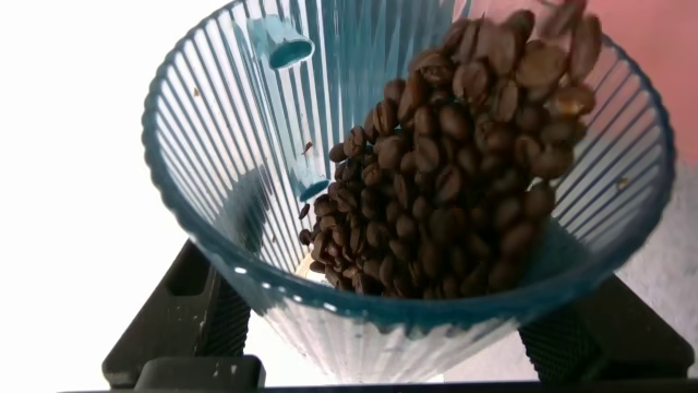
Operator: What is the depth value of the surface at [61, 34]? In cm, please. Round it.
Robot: Maybe 30 cm.
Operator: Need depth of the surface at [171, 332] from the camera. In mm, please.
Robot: Estimated at 68 mm.
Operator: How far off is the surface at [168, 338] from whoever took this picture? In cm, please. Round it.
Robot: Looks like 7 cm.
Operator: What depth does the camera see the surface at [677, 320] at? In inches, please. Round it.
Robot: Roughly 7 in.
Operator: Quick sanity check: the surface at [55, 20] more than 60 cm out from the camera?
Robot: No.
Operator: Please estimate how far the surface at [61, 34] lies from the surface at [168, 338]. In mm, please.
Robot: Somewhere around 359 mm.
